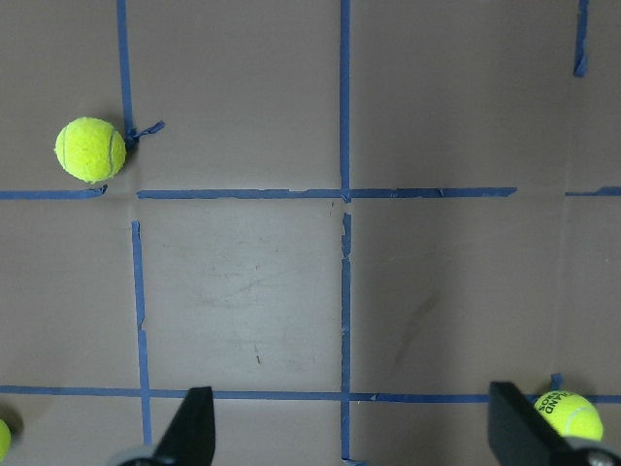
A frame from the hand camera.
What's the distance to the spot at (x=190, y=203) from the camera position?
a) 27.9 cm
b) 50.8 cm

b) 50.8 cm

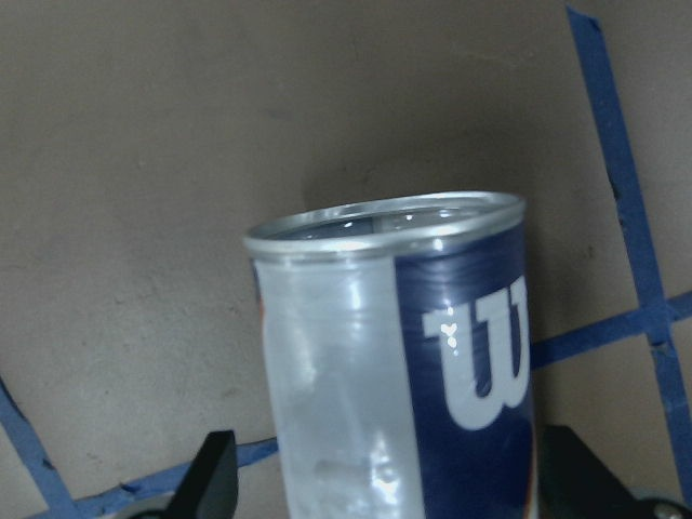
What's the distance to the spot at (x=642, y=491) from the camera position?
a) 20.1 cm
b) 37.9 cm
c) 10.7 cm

a) 20.1 cm

